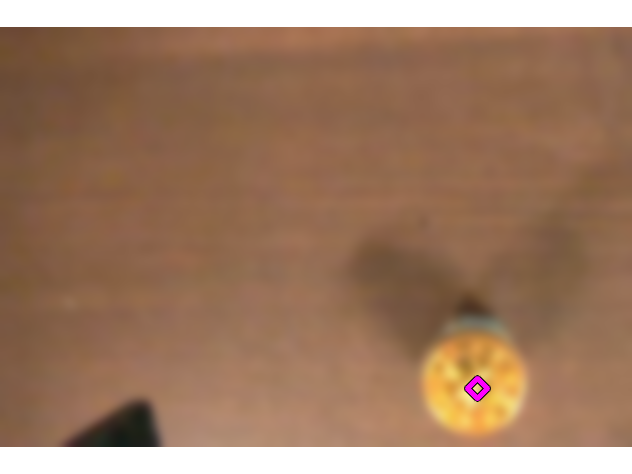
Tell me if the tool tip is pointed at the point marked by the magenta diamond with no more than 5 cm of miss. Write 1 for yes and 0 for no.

0

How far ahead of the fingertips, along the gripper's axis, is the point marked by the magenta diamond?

Around 10.8 cm.

